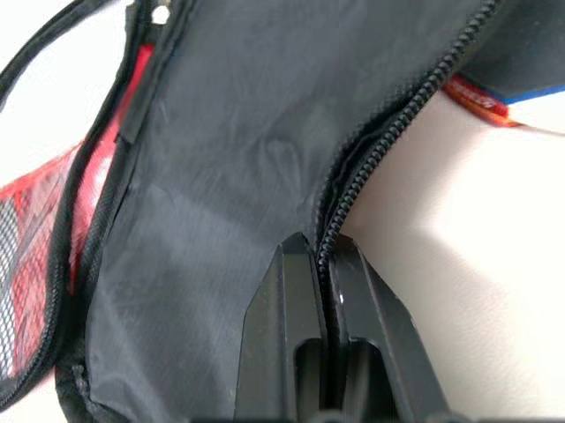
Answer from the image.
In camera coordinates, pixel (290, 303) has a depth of 66 millimetres.
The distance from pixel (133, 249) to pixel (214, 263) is 37 millimetres.
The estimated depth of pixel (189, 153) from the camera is 131 millimetres.
